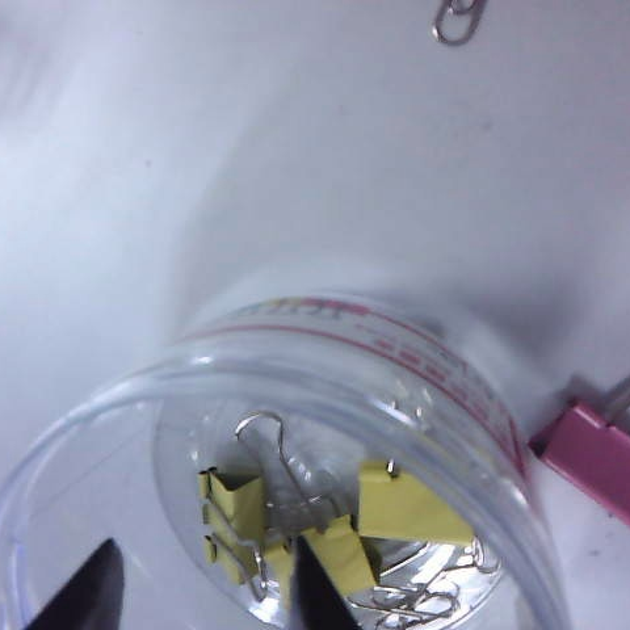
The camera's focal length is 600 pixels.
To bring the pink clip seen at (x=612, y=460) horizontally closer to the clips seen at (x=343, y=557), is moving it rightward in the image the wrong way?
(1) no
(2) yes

(2)

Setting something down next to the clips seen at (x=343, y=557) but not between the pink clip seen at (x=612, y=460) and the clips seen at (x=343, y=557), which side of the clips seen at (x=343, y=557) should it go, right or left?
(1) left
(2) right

(1)

